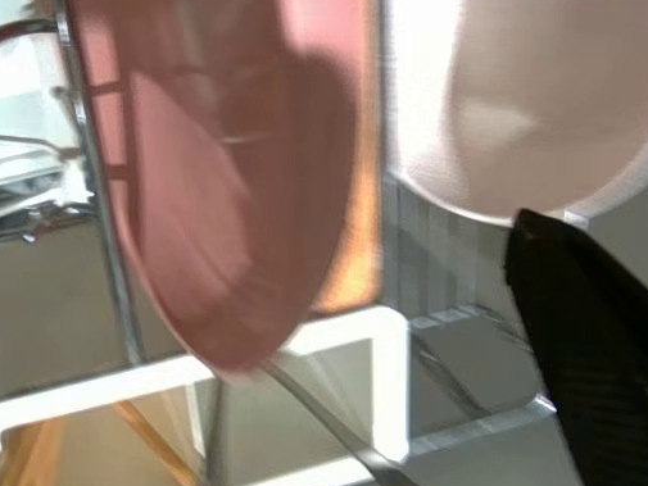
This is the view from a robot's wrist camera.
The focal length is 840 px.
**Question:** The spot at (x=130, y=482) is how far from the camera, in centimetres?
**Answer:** About 29.7 cm.

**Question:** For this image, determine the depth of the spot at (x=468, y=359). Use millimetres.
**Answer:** About 383 mm.

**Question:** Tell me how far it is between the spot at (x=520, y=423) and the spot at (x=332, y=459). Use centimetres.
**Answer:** About 8.6 cm.

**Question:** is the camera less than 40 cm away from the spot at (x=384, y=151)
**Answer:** Yes.

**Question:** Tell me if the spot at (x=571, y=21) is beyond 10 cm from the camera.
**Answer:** Yes.

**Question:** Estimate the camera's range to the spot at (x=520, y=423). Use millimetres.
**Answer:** About 365 mm.

